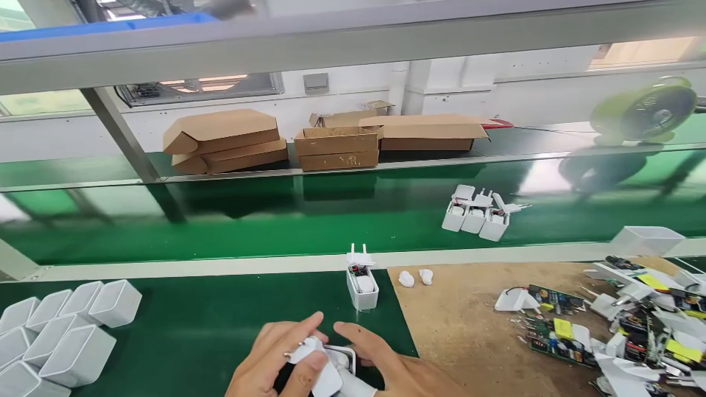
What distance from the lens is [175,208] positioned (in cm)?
86.4

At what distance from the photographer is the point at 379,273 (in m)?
0.441

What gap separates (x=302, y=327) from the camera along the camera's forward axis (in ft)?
0.859

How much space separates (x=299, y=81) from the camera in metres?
1.787

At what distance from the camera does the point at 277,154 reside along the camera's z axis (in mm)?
811

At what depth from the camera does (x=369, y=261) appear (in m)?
0.381

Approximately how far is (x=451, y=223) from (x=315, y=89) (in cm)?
190.0

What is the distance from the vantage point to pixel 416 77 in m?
1.745

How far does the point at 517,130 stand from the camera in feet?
3.827

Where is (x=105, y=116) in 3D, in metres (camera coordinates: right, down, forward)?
(-0.672, -0.293, 0.525)

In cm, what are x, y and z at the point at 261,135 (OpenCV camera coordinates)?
(-29.2, -26.8, 72.4)

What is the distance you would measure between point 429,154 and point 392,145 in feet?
0.465

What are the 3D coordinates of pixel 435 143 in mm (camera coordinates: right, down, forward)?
(281, -261, 901)

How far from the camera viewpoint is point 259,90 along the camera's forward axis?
1.864m

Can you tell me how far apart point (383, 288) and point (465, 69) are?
6.158ft
